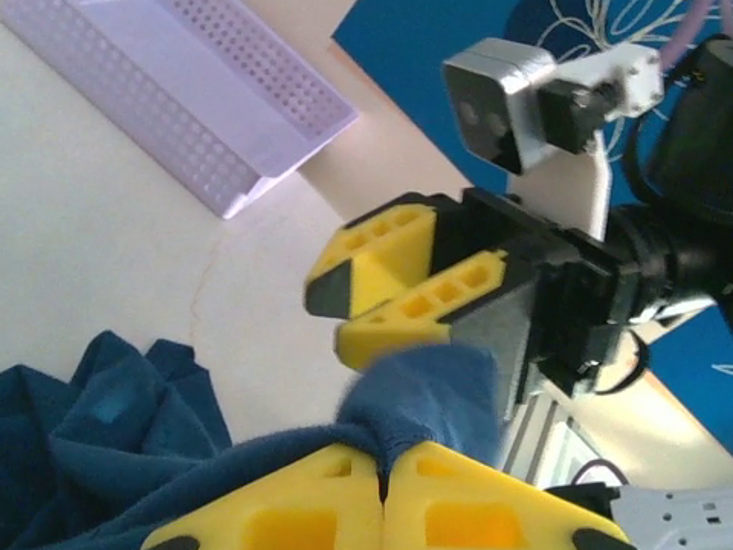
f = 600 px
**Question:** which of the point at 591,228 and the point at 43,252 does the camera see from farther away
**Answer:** point at 43,252

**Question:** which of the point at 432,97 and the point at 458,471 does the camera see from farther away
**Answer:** point at 432,97

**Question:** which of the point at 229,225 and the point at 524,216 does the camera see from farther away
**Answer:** point at 229,225

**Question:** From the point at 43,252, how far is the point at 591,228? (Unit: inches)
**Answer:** 16.5

